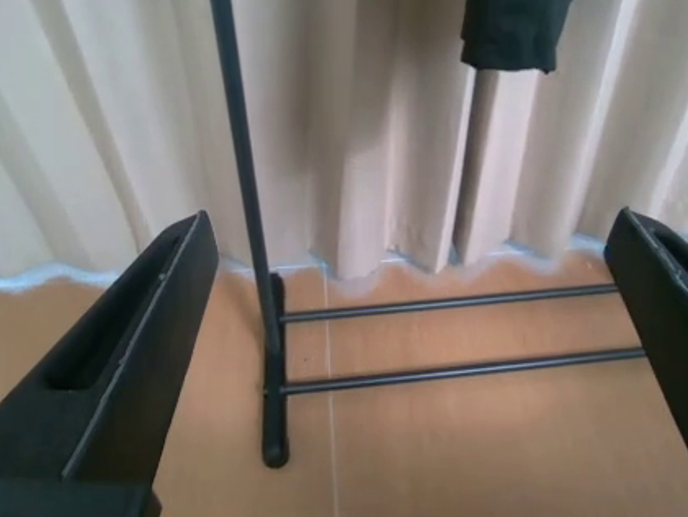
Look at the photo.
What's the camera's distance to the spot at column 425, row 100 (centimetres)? 91.6 cm
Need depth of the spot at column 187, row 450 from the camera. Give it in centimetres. 86.3 cm
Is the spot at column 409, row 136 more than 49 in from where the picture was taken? Nope
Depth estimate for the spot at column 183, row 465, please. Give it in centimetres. 84.6 cm
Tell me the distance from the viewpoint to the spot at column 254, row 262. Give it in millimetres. 832 mm
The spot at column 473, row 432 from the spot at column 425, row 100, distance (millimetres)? 566 mm
